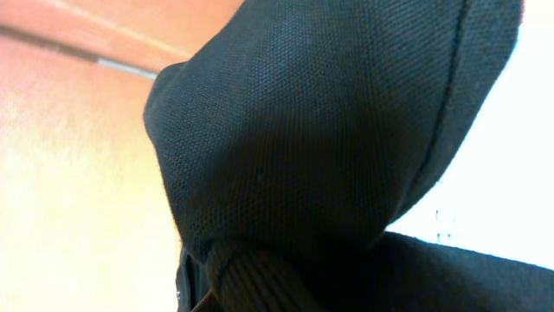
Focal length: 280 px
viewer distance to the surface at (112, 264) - 39.4 cm
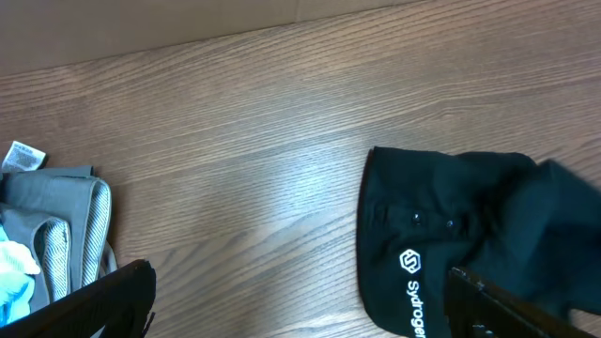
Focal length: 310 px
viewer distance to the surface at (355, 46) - 42.0 cm
